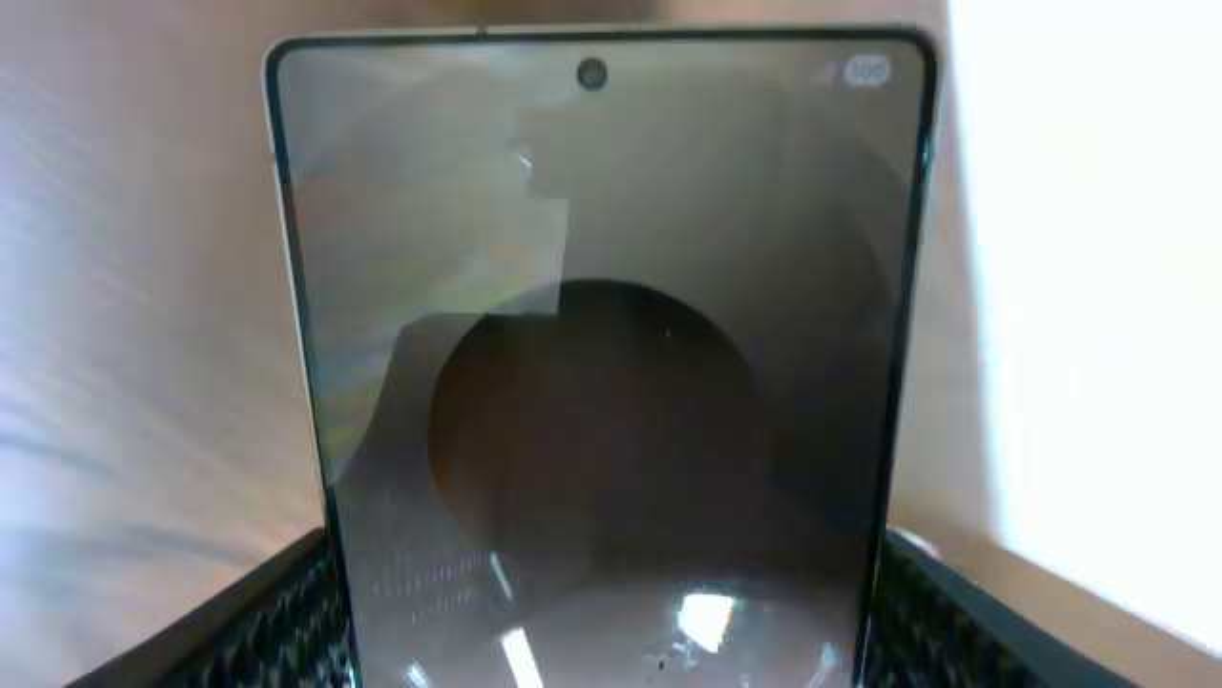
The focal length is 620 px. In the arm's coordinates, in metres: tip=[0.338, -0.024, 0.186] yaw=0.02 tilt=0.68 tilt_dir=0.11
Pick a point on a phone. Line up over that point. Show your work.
Phone: at (604, 209)
Spot straight below the gripper: (609, 565)
Gap right in the picture: about -0.001 m
Gap up in the picture: about 0.054 m
Picture right, in the arm's axes = (cos(yaw), sin(yaw)) = (cos(0.02), sin(0.02)) = (1.000, 0.020)
Picture up, in the arm's axes = (-sin(yaw), cos(yaw)) = (-0.020, 1.000)
Move = gap right * picture right + gap up * picture up = -0.001 * (1.000, 0.020) + 0.054 * (-0.020, 1.000) = (-0.002, 0.054) m
New position = tip + move = (0.338, -0.024) + (-0.002, 0.054) = (0.336, 0.030) m
Distance to move = sqrt((-0.002)^2 + 0.054^2) = 0.054 m
Already lined up (within 0.02 m)? 0.054 >= 0.02, so no
